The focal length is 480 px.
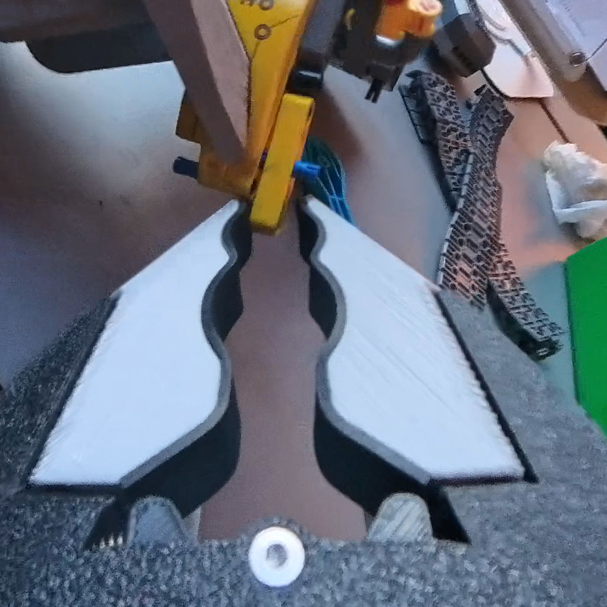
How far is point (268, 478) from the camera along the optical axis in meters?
0.169

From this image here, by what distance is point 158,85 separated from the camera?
0.192 meters

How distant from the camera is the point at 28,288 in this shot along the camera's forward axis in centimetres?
13.7

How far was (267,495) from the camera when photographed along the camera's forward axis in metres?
0.167

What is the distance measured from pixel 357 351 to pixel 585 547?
0.039 m

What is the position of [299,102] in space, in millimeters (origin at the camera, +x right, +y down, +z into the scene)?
(-1, -53, 120)

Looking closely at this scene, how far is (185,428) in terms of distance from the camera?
71 mm

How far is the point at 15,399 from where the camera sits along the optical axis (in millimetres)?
74

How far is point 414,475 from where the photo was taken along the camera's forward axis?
2.67 inches

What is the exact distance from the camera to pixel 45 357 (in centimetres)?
8.1

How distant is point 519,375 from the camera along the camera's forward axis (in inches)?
3.24

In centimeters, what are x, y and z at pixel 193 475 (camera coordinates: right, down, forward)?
(-1.6, 2.4, 7.1)

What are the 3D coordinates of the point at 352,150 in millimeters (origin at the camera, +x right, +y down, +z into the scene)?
(27, -89, 266)
